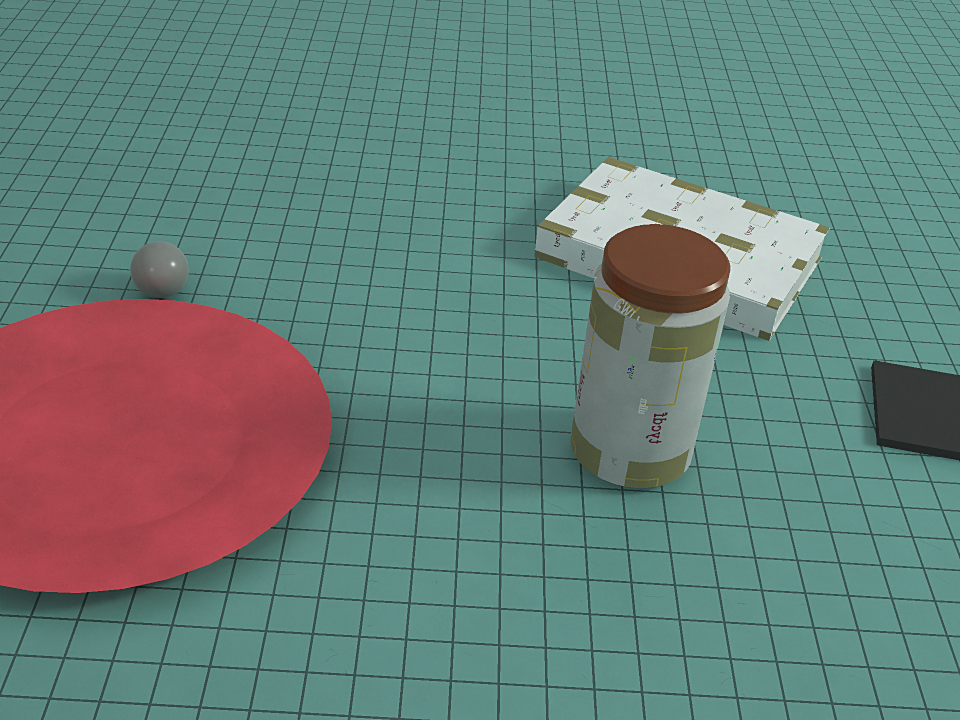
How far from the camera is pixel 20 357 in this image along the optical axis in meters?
0.78

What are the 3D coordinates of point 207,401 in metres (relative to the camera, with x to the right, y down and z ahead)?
(-0.173, 0.026, 0.769)

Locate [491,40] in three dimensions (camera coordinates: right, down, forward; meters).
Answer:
(0.012, -0.326, 1.239)

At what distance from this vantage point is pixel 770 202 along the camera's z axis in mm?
1019

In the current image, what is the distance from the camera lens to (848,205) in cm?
102.3

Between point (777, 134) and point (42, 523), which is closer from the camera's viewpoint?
point (42, 523)

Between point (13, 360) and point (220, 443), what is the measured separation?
0.506 ft

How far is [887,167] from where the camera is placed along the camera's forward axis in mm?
1081

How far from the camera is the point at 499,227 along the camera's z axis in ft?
3.15

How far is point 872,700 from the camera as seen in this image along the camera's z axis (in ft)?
2.06

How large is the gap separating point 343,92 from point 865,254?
0.49m

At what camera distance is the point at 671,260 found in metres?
0.67

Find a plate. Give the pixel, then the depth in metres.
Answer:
(147, 441), 0.737 metres

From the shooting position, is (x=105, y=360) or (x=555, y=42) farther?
(x=555, y=42)

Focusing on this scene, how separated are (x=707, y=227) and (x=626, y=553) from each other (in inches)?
12.84

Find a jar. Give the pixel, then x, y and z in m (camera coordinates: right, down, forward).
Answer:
[649,354], at (0.093, -0.003, 0.668)

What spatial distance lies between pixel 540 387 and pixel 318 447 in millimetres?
163

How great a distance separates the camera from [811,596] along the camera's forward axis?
68.0cm

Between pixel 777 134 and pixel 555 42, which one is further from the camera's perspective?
pixel 555 42
